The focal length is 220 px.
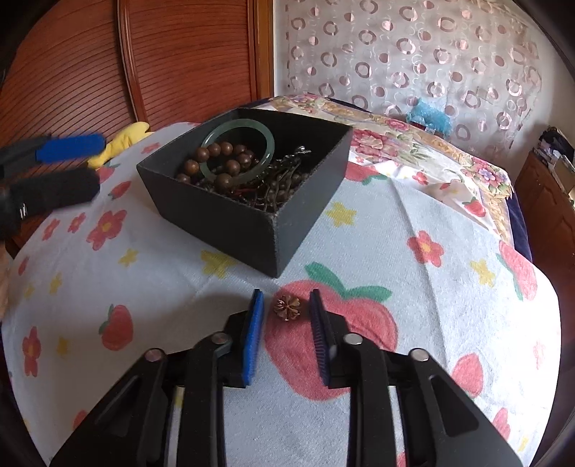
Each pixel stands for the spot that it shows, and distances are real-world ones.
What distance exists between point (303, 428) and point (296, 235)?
0.112 m

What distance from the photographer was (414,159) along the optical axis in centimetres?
77.4

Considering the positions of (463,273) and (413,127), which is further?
(413,127)

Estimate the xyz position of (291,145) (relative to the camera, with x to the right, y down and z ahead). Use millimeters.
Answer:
(4, -91, 195)

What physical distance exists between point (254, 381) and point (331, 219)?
128 mm

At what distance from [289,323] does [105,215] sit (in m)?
0.226

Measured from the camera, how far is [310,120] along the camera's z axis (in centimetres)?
17.2

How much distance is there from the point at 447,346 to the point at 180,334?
0.168m

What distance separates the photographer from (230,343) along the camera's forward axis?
0.075 m

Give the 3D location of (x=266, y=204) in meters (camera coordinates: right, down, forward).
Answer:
(-0.015, -0.028, 0.163)

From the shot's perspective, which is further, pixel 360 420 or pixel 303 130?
pixel 303 130

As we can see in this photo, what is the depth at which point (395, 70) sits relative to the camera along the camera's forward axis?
1.202 meters

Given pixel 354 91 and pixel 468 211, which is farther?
pixel 354 91

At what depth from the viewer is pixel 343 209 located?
0.587 feet

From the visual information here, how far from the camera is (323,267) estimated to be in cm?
14.5

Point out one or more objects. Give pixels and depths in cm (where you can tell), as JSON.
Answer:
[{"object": "small gold flower-shaped ornament", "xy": [286, 307], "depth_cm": 12.6}, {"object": "black box", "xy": [222, 222], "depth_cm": 12.0}, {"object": "yellow plush toy", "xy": [125, 138], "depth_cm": 42.8}, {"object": "brown bead bracelet", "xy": [222, 165]}, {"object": "green bangle", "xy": [269, 143]}, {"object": "wooden wardrobe", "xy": [161, 54]}]

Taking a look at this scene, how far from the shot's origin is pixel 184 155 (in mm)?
171

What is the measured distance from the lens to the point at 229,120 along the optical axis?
196 mm
